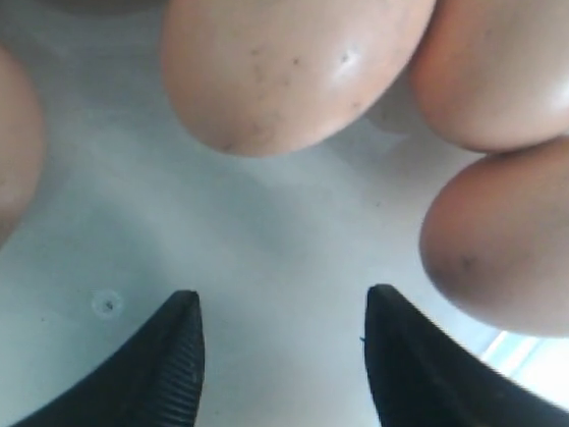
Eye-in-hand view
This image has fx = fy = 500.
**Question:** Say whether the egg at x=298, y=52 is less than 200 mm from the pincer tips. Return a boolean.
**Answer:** true

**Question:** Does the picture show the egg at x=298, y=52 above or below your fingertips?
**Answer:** above

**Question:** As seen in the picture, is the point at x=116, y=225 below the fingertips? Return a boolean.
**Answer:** false

